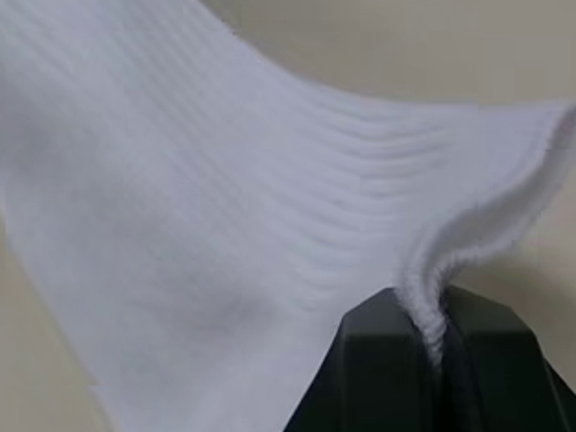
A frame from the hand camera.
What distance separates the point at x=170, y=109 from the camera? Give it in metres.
0.148

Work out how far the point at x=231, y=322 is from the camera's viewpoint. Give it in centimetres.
12.8

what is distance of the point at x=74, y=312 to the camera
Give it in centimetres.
15.1

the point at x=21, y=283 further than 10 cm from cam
yes

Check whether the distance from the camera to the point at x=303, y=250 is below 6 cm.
no

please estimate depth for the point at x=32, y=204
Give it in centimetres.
15.9

